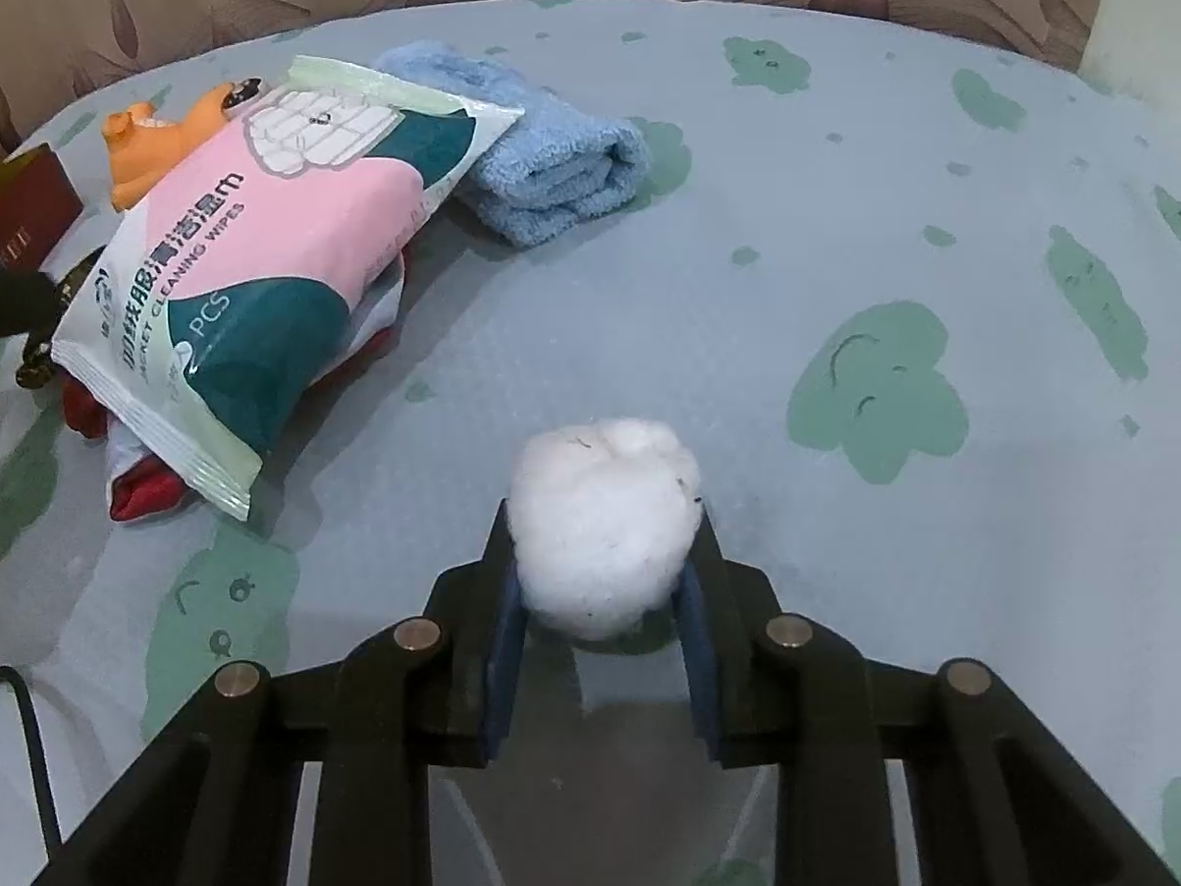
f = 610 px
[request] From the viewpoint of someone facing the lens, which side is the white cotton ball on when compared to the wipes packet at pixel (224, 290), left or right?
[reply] left
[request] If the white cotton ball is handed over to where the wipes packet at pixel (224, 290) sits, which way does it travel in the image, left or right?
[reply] left
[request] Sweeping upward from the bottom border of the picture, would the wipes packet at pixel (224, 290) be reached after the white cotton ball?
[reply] yes
